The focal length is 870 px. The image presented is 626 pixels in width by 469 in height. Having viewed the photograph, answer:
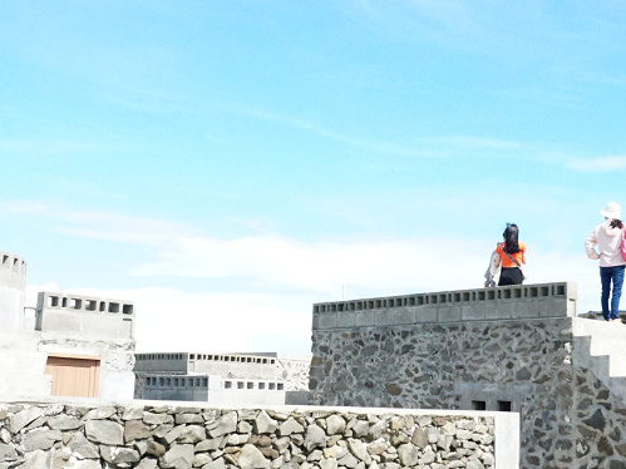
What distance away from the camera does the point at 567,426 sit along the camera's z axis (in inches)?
459

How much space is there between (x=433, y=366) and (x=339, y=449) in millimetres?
4816

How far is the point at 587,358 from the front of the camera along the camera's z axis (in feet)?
37.7

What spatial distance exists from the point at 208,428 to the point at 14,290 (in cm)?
1164

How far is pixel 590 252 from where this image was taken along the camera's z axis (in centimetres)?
1302

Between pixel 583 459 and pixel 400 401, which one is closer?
pixel 583 459

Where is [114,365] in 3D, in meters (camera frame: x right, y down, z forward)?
(-3.97, 2.65, 17.78)

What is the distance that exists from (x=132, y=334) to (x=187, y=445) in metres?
9.84

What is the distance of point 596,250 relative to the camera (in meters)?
12.9

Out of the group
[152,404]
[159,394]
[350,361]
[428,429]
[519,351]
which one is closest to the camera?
[152,404]

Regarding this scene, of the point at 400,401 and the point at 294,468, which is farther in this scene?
the point at 400,401

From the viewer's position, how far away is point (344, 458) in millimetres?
9388

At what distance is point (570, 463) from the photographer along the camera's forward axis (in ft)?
37.9

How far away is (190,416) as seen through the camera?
843 cm

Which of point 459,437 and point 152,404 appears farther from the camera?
point 459,437

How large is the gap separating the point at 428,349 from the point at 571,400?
2922 mm

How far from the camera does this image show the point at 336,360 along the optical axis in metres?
15.8

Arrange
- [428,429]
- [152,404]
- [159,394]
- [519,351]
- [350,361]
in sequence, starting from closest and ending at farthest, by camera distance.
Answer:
[152,404], [428,429], [519,351], [350,361], [159,394]

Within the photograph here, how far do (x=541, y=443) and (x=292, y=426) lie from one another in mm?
4670

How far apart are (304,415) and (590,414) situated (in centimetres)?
449

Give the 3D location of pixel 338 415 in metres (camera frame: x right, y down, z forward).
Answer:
(0.27, 1.98, 9.41)

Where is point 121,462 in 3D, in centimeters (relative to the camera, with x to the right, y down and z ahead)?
(-175, 209, 803)

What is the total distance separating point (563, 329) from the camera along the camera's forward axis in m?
11.9
